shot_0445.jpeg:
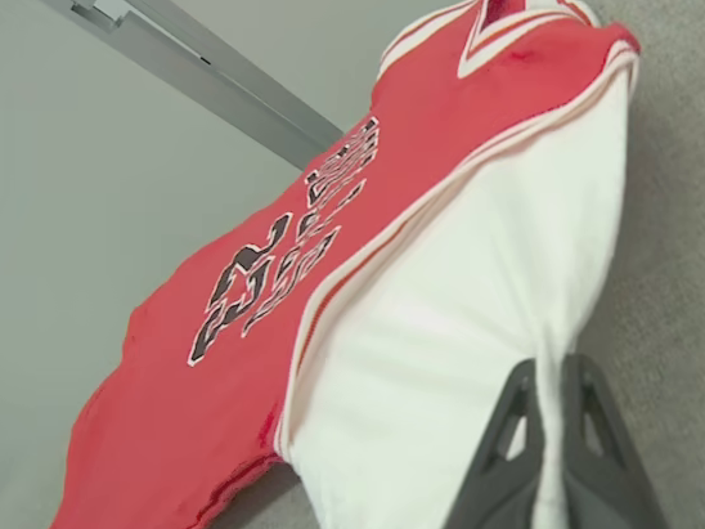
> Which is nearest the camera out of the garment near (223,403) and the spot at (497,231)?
spot at (497,231)
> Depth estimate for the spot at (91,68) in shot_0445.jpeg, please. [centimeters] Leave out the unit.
74.4
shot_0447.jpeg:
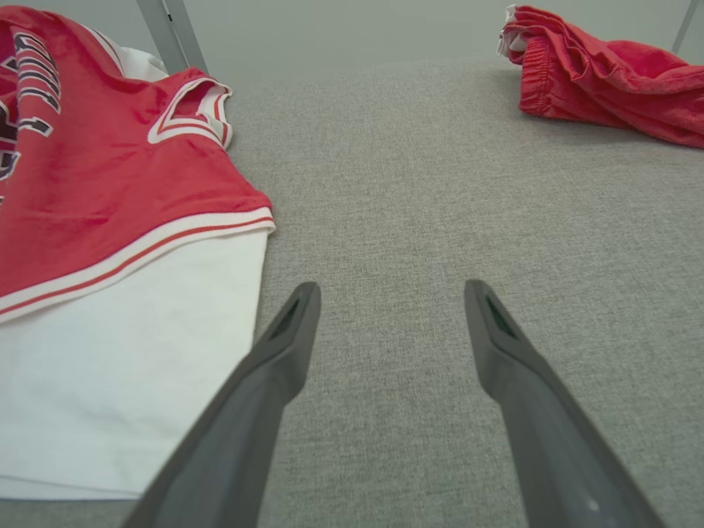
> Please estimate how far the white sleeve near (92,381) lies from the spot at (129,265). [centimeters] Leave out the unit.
5.8
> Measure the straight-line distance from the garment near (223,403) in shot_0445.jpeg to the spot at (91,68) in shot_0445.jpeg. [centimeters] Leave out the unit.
55.6
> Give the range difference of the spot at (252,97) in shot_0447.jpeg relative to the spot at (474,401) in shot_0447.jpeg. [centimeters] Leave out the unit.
19.8
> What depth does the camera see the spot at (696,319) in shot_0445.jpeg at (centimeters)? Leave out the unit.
14.1
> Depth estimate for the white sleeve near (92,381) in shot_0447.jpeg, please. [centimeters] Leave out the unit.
15.3
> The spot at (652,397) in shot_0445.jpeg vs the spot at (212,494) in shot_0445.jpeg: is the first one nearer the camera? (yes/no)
Yes.
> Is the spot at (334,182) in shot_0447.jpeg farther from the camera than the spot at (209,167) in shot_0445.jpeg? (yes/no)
No.
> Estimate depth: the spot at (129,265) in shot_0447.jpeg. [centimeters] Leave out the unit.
18.5
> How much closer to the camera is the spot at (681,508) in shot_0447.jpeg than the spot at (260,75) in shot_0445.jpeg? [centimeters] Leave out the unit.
62.8
